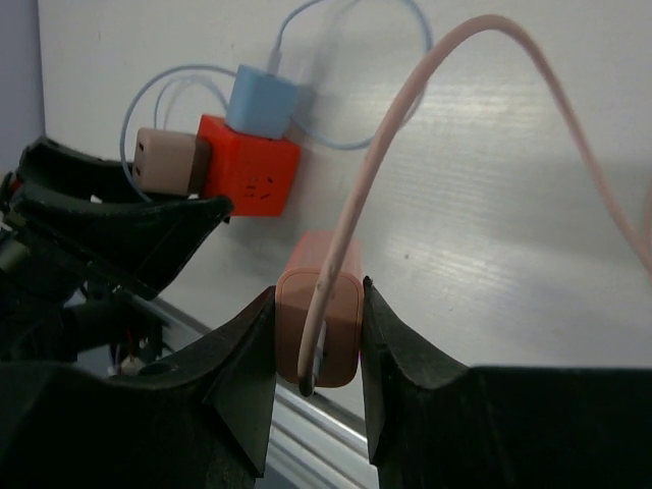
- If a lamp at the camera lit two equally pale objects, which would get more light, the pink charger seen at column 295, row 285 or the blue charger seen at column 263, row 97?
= the pink charger
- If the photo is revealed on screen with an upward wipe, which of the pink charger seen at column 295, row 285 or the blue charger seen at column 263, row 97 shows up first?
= the pink charger
